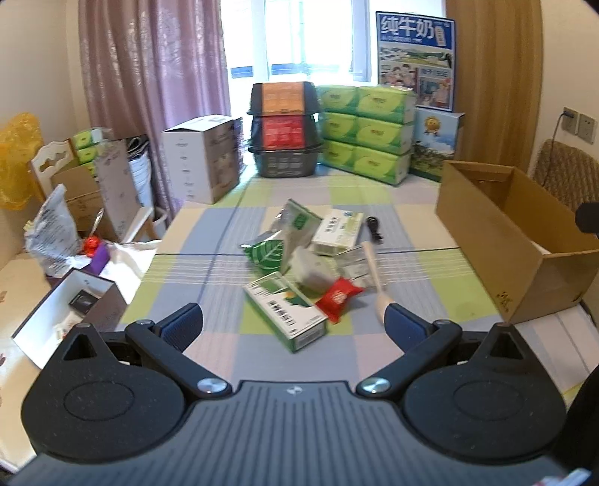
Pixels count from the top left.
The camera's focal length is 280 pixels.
Of pixel (470, 281) and the cardboard box at (524, 258), which sits deeper in the scene? Answer in a sentence.

Between pixel (470, 281) and the cardboard box at (524, 258), the more distant from the lens is pixel (470, 281).

Which is farther from the spot the photo was taken from, pixel (468, 222) or the red packet at (339, 298)? Answer in a sentence.

Of the two, pixel (468, 222) and the red packet at (339, 298), the farther is pixel (468, 222).

How much is the distance from the red packet at (339, 298) to the milk carton box at (416, 62)? Answer in a sentence.

As the crow flies, the red packet at (339, 298) to the milk carton box at (416, 62) is 67.0 centimeters.

Tell me how much more distant the milk carton box at (416, 62) is than the pale spoon at (378, 277). Answer in a sentence.

Subtracting the depth of the pale spoon at (378, 277) from that of the milk carton box at (416, 62) gives 20.0 centimeters.

How far do you reckon the white box at (337, 230) is from the leaf-print packet at (268, 255)? Answer in a sentence.

Going straight from the white box at (337, 230) to the leaf-print packet at (268, 255) covers 13.9 centimeters.

What's the depth to the leaf-print packet at (268, 255)? Tell me briefly.

The depth of the leaf-print packet at (268, 255) is 44.3 centimeters.

